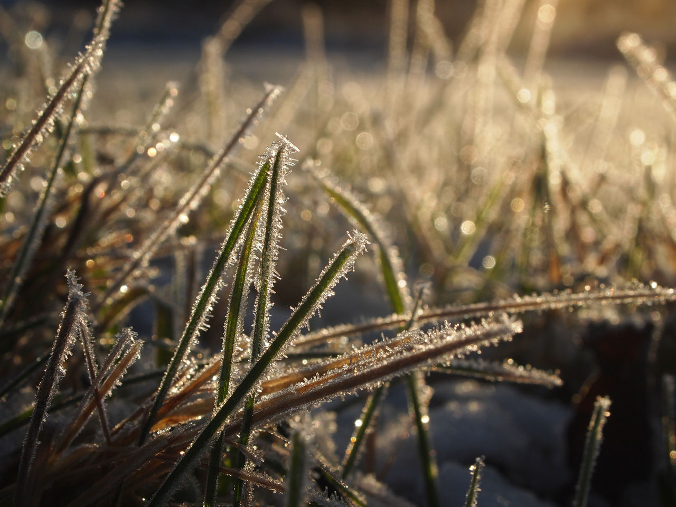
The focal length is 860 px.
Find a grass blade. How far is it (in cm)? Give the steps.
Pixel: (209, 291)
Edge pixels: (140, 441), (268, 161)
Span in the image = sqrt((268 - 140)^2 + (441 - 161)^2) = 308 px
Real span ≈ 4.5 cm
Depth = focal length * real span / span in the image = 860 * 4.5 / 308 = 12.6 cm
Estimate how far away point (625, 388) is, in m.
0.179
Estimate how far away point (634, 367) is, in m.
0.178
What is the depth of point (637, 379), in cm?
18.0
